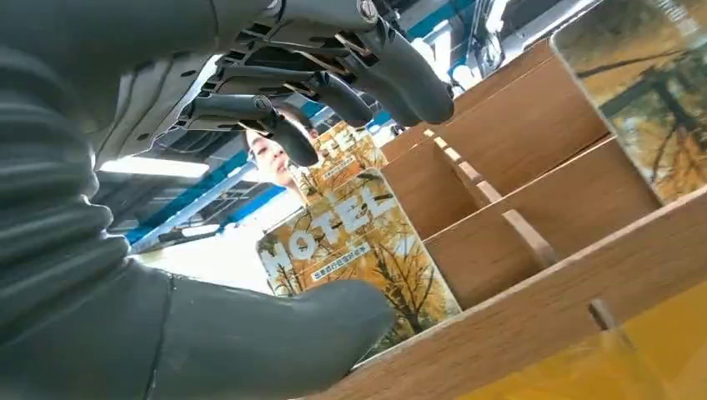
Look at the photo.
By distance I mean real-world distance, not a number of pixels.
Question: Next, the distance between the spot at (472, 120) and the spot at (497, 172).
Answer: 1.3 inches or so.

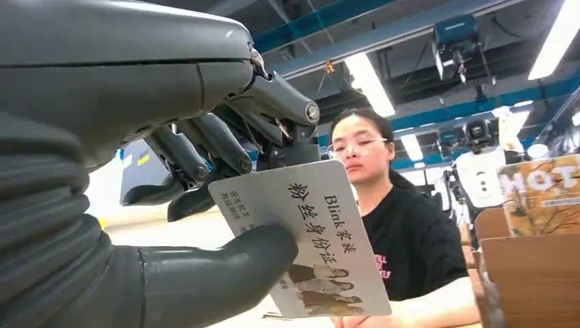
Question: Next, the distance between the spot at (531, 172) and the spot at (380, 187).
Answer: 25.3 inches or so.

